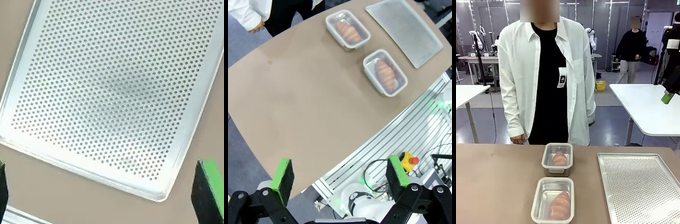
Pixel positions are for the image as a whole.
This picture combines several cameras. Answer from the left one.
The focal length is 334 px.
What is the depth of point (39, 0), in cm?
52.3
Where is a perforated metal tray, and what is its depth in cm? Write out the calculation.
Position in the image: (127, 47)
Opposite edges: (27, 21), (211, 86)
Apparent size = √((211 − 27)² + (86 − 21)²) = 195 px
Real size ≈ 31.2 cm
Distance = focal length × real size ÷ apparent size = 334 × 31.2 ÷ 195 = 53.4 cm
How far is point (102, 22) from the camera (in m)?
0.520
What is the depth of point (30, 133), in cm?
53.5
